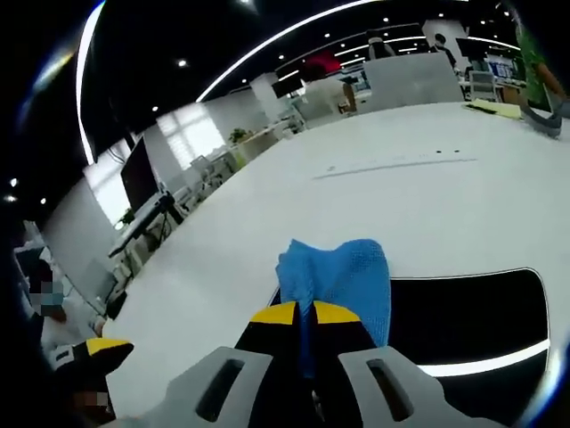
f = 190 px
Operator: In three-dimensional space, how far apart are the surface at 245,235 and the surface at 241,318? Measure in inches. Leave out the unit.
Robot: 5.7
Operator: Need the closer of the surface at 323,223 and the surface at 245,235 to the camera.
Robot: surface at 323,223
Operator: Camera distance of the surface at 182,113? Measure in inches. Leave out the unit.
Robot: 139.2
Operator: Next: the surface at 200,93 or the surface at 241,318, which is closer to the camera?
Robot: surface at 241,318
